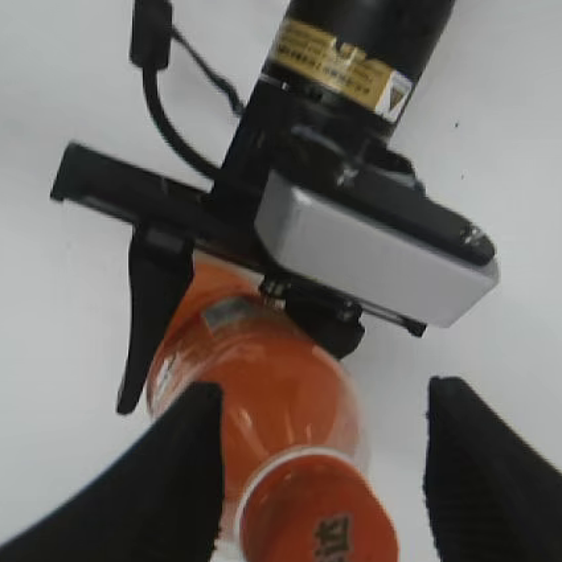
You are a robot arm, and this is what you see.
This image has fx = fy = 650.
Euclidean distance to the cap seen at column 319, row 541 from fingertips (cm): 1.9
